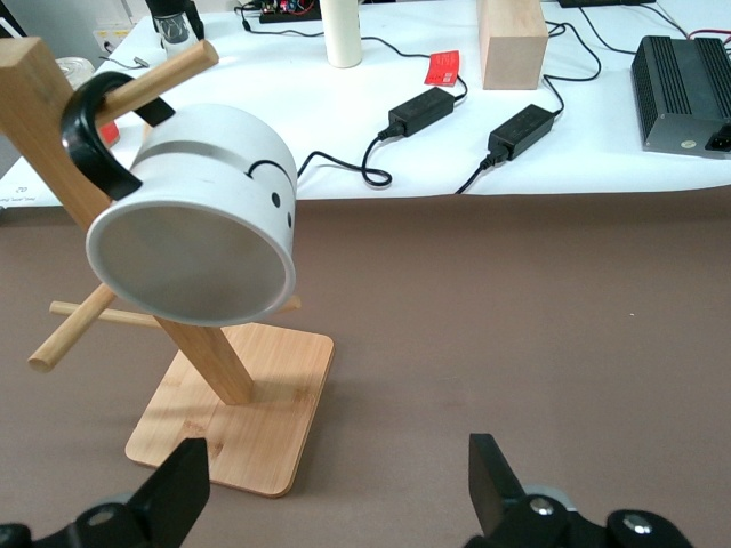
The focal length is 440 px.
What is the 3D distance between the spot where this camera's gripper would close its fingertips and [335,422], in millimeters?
266

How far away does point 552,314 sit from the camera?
0.479 metres

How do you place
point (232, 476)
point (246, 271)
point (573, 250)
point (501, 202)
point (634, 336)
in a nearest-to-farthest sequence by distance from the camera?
1. point (246, 271)
2. point (232, 476)
3. point (634, 336)
4. point (573, 250)
5. point (501, 202)

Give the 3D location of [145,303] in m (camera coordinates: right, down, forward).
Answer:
(-0.119, 0.013, 0.235)

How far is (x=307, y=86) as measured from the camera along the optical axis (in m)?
0.823

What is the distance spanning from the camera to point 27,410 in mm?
448

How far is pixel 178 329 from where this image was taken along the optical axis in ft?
1.044

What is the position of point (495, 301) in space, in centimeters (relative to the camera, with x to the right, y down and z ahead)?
(14.0, 2.6, 49.3)

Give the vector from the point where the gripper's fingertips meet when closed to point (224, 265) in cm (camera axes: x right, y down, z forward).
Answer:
(-6.4, -6.9, 6.4)

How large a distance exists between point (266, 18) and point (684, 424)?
1085 mm

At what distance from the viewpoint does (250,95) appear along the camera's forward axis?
2.681 feet

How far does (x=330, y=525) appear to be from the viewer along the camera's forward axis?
36.4 centimetres

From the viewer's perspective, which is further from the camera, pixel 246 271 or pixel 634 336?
pixel 634 336

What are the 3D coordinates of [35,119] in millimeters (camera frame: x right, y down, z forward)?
(-142, -68, 187)

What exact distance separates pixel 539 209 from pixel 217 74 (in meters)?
0.680

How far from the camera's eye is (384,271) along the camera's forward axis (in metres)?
0.530

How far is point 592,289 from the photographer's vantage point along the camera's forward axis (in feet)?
1.626

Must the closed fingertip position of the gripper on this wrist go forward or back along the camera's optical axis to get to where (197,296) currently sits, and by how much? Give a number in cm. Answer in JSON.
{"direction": "forward", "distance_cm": 7.4}

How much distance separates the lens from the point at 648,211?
1.847ft

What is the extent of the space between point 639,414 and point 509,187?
0.340 meters

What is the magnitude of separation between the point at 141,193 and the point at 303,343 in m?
0.299

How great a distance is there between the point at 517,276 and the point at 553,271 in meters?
0.043

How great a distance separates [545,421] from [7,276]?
661mm

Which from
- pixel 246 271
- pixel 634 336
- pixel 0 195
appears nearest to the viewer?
pixel 246 271

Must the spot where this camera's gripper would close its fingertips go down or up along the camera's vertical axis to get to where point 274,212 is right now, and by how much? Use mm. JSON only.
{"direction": "up", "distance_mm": 94}

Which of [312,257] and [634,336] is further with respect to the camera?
[312,257]

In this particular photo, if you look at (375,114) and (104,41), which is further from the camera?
(104,41)
